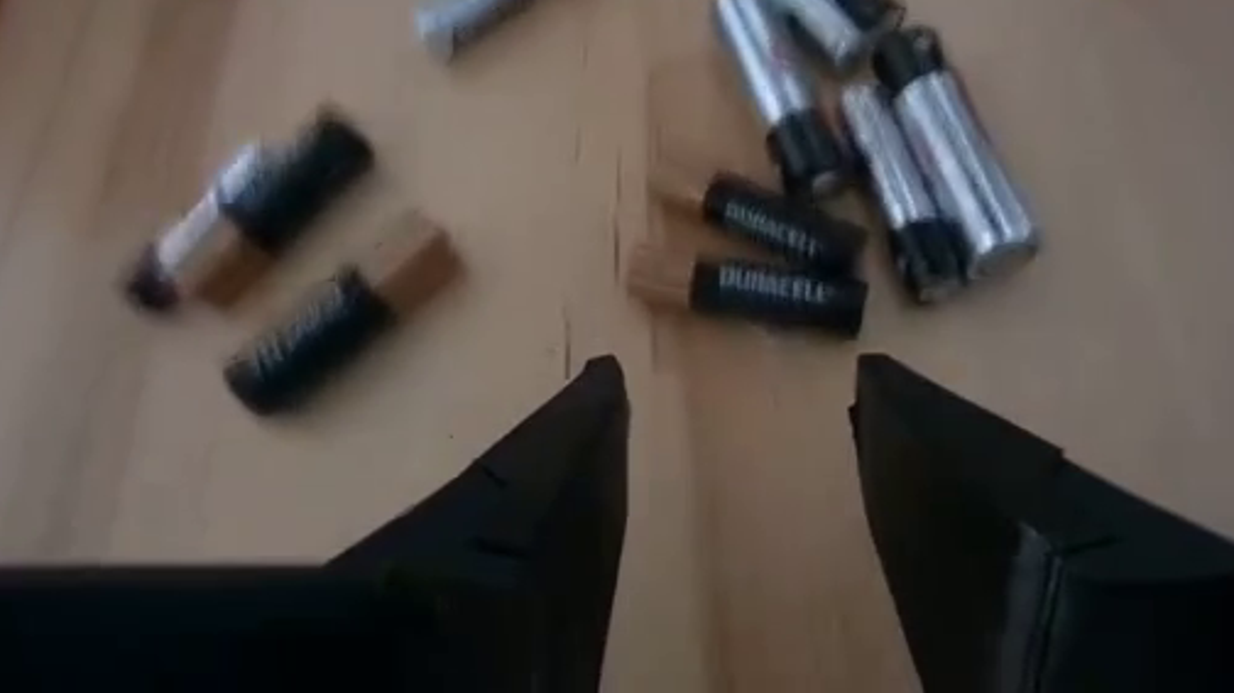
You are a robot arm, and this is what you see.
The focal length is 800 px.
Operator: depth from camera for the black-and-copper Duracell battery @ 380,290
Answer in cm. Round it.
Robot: 15 centimeters or so.
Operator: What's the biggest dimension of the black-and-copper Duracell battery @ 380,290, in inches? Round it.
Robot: Probably 2 inches.
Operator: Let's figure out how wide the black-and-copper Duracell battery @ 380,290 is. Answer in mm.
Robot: That'd be about 15 millimeters.
